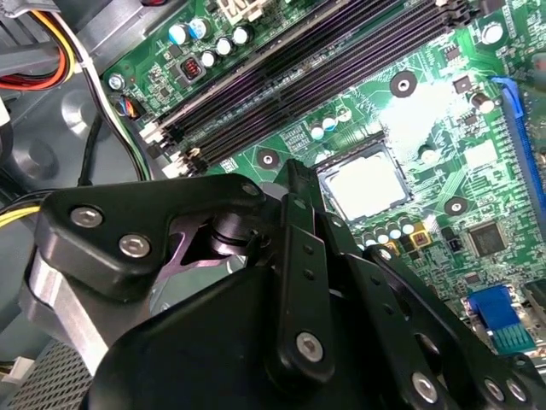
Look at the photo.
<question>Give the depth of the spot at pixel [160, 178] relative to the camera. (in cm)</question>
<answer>20.2</answer>
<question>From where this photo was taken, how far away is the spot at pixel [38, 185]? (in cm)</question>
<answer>22.1</answer>
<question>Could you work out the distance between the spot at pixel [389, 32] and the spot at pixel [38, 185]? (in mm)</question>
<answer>228</answer>
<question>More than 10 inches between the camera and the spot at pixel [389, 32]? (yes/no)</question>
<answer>No</answer>
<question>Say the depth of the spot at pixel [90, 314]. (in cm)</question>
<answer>6.7</answer>
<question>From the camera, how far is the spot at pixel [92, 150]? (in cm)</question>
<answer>20.2</answer>
